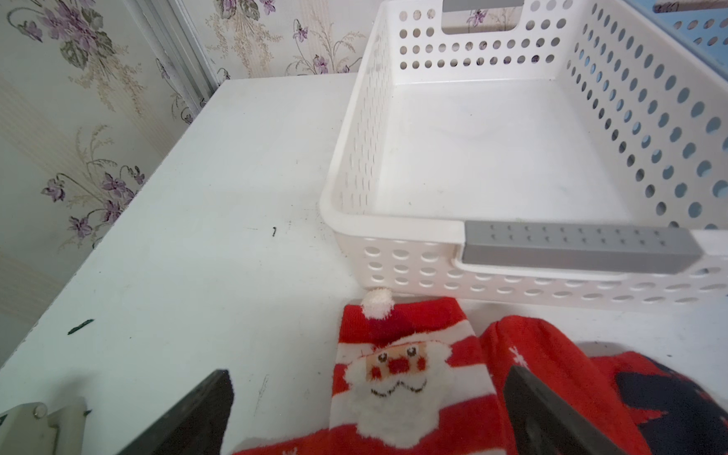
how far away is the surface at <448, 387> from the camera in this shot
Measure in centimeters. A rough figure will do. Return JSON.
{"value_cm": 12}
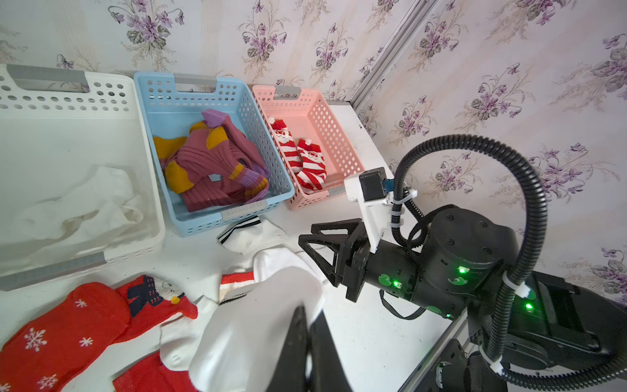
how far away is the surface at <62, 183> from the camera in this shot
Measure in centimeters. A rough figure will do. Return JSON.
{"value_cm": 34}
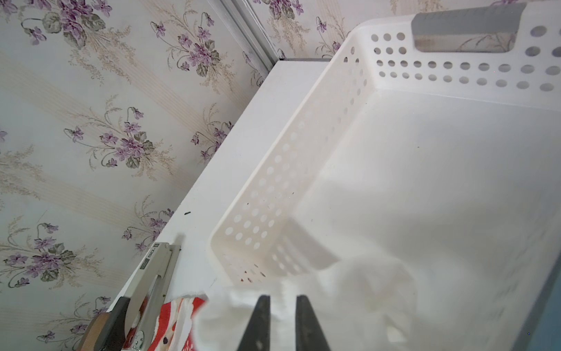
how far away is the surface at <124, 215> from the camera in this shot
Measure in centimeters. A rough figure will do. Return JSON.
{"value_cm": 46}
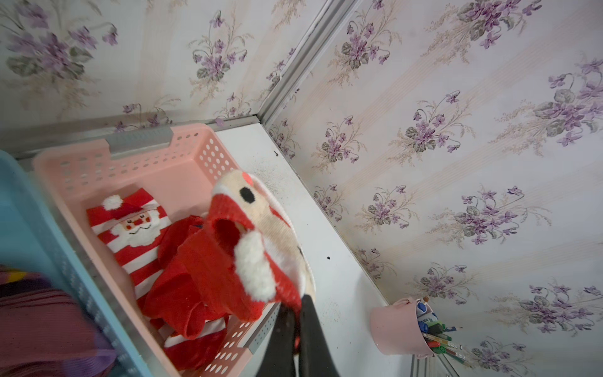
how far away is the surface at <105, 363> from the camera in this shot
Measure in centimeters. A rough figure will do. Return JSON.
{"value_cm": 21}
